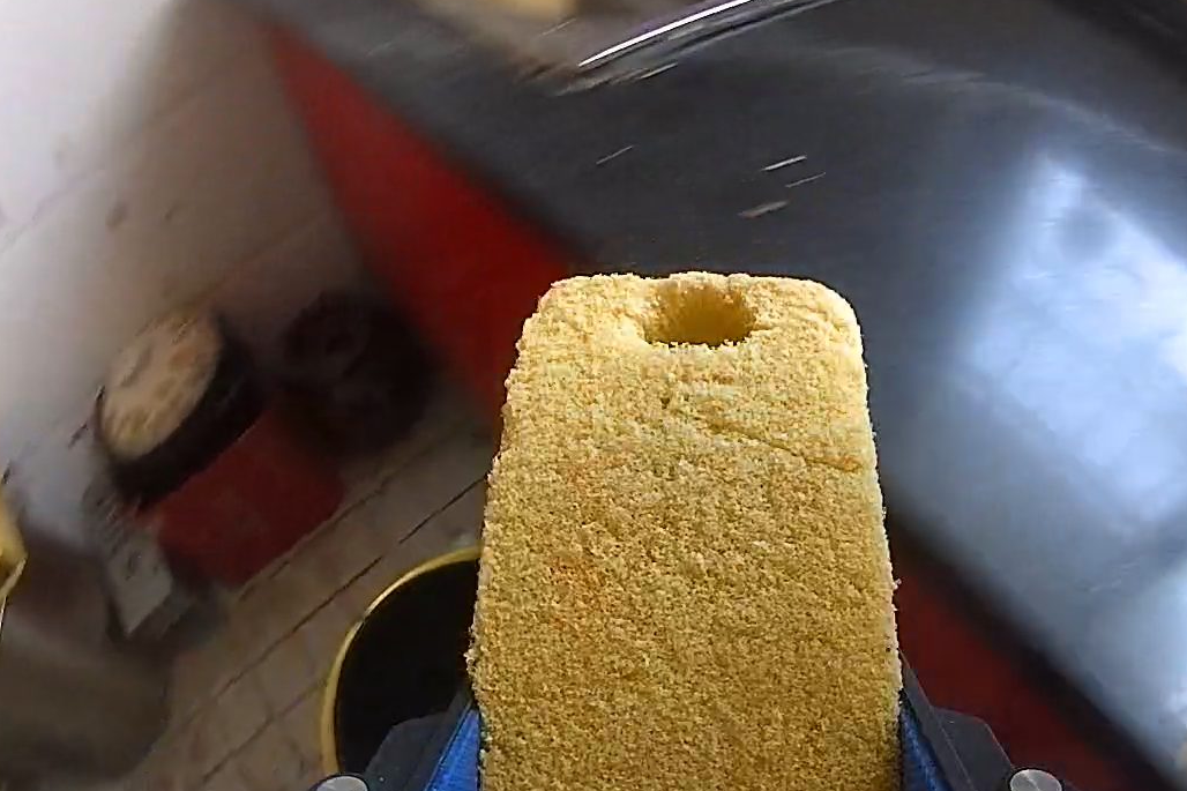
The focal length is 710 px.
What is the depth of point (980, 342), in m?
0.226
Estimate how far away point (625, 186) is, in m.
0.259
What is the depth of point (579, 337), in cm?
12.7
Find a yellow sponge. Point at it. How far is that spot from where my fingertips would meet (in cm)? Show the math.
Where the fingertips would meet: pixel (678, 662), depth ≈ 13.1 cm
Yellow sponge: pixel (687, 672), depth ≈ 10.0 cm
Ahead = object depth − fingertip depth = 10.0 − 13.1 = -3.1 cm
Right of the fingertips ≈ 0.1 cm
Down from the fingertips ≈ -0.7 cm
Straight-line distance = √(ahead² + right² + down²) = √((-3.1)² + 0.1² + (-0.7)²) = 3.2 cm
